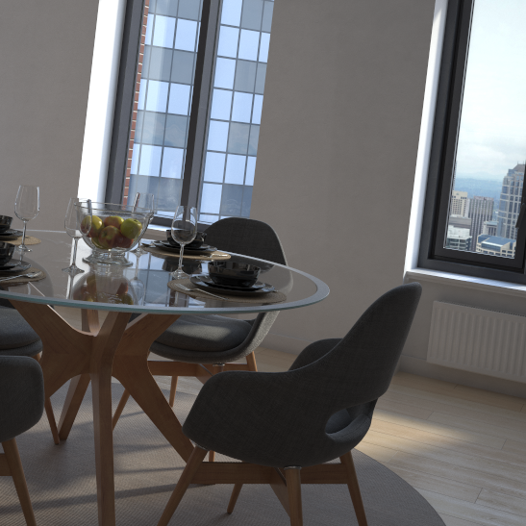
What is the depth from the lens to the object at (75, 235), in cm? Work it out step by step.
Edge pixels: (72, 198), (75, 274)
Physical size across the line of sight ≈ 23.3 cm
Size in the image = √((75 − 72)² + (274 − 198)²) = 76 px
Focal length ≈ 850 px
Depth = focal length × physical size ÷ size in the image = 850 × 23.3 ÷ 76 = 260.6 cm
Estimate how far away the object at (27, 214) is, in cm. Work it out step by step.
Edge pixels: (24, 184), (24, 250)
Physical size across the line of sight ≈ 22.5 cm
Size in the image = 250 − 184 = 66 px
Depth = focal length × physical size ÷ size in the image = 850 × 22.5 ÷ 66 = 289.8 cm
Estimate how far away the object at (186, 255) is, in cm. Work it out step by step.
Edge pixels: (140, 248), (231, 257)
Physical size across the line of sight ≈ 35.6 cm
Size in the image = √((231 − 140)² + (257 − 248)²) = 91 px
Depth = focal length × physical size ÷ size in the image = 850 × 35.6 ÷ 91 = 332.5 cm
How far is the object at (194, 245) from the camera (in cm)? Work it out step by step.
Edge pixels: (153, 242), (216, 248)
Physical size across the line of sight ≈ 25.0 cm
Size in the image = √((216 − 153)² + (248 − 242)²) = 63 px
Depth = focal length × physical size ÷ size in the image = 850 × 25.0 ÷ 63 = 337.3 cm
